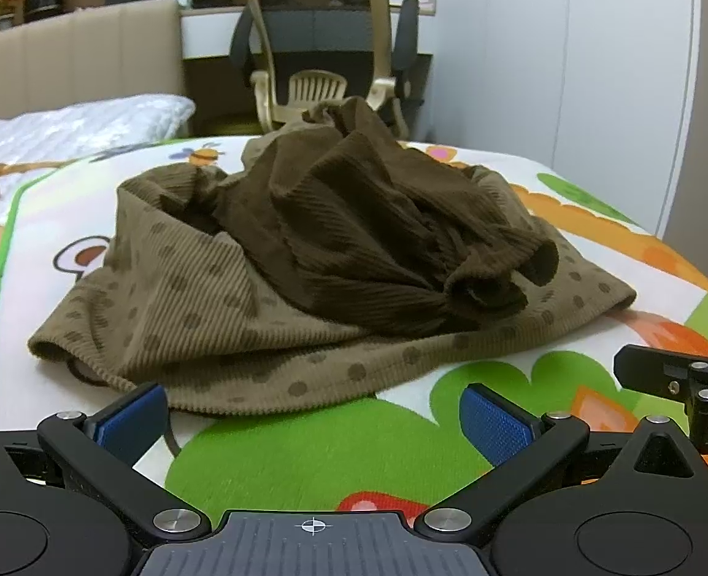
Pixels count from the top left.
Of pixel [69, 402] and pixel [180, 510], the camera is farther from pixel [69, 402].
Pixel [342, 261] and pixel [473, 442] differ in depth, and the closer of them is pixel [473, 442].
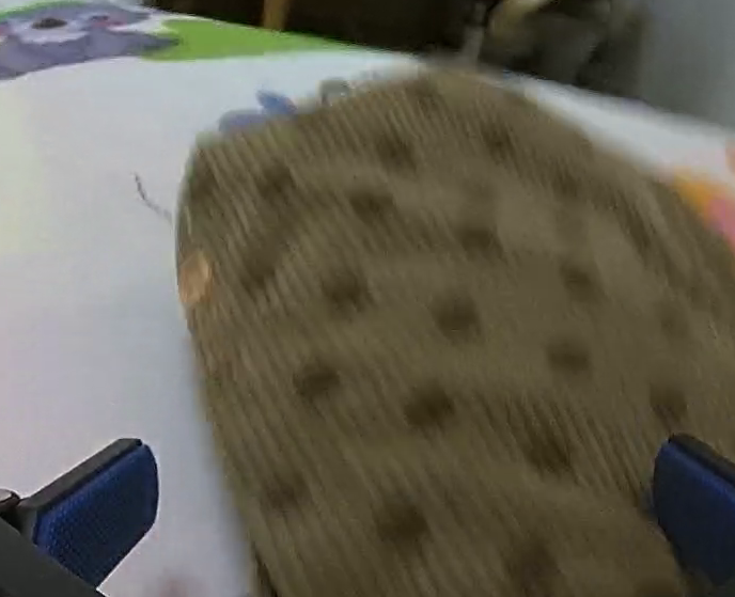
Of pixel [567, 50] and pixel [477, 92], the camera is farther from pixel [567, 50].
Pixel [380, 417] and pixel [145, 363] differ in depth, and the closer of them is pixel [380, 417].
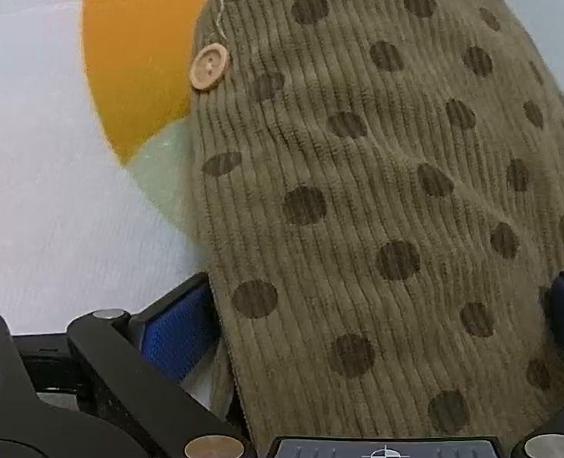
Of pixel [260, 239] and pixel [488, 9], the camera is farther from pixel [488, 9].
Pixel [119, 111] and pixel [370, 169] differ in depth, and the closer of them is pixel [370, 169].
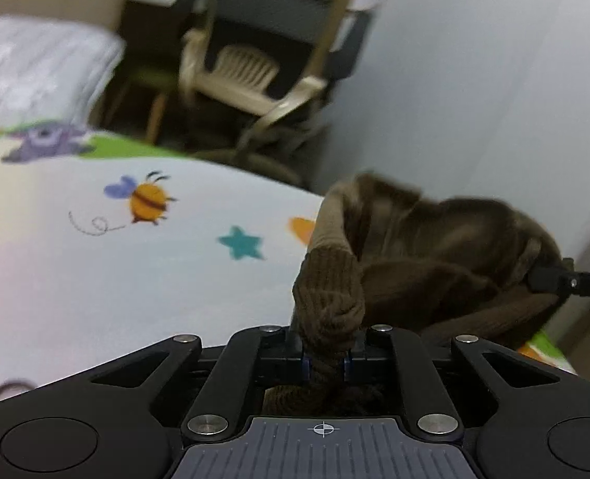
Of pixel [456, 420] and pixel [149, 119], the camera is farther from pixel [149, 119].
Pixel [135, 37] and pixel [264, 477] differ in depth, and the closer of them is pixel [264, 477].
